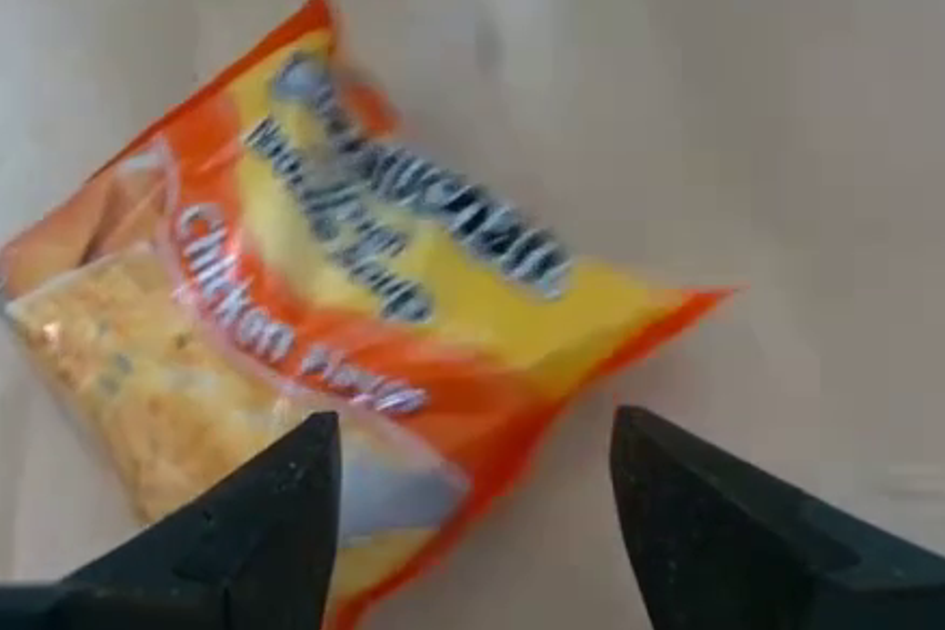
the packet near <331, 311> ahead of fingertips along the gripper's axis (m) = 0.029
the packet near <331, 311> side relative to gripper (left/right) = left
